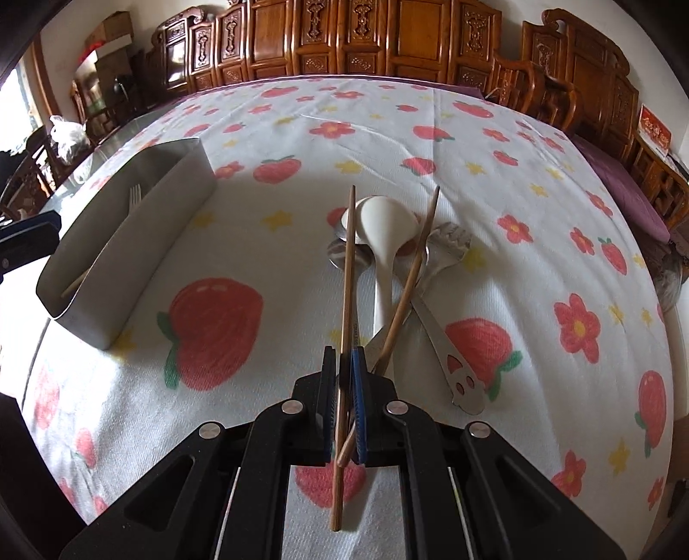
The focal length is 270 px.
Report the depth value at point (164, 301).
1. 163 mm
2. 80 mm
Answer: 1.
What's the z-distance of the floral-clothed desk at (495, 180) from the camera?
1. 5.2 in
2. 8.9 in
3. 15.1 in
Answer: 2.
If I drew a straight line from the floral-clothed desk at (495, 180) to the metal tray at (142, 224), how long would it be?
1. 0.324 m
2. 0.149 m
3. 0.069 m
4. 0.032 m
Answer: 1.
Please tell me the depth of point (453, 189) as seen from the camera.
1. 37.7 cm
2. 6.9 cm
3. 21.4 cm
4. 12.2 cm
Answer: 3.
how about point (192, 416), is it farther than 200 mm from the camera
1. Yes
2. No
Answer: 2.
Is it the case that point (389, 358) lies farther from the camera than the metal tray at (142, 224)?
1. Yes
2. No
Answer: 2.
